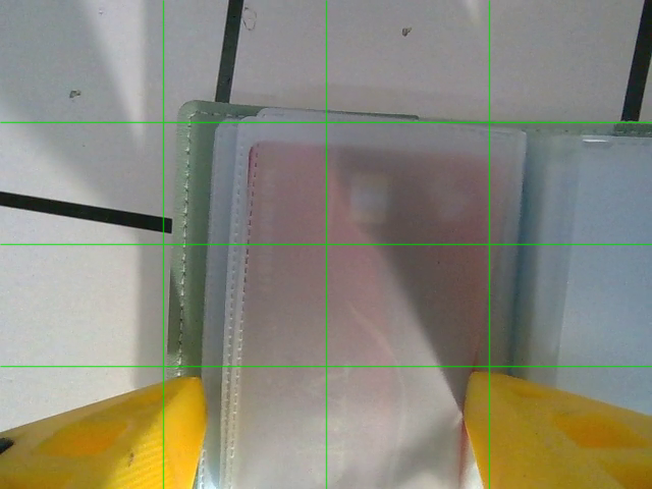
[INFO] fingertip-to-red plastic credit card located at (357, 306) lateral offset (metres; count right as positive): +0.005
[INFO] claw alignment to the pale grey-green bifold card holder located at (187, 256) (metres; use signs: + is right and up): [-0.035, +0.028]
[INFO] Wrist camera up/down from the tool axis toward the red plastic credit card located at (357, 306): up
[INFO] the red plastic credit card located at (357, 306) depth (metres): 0.089
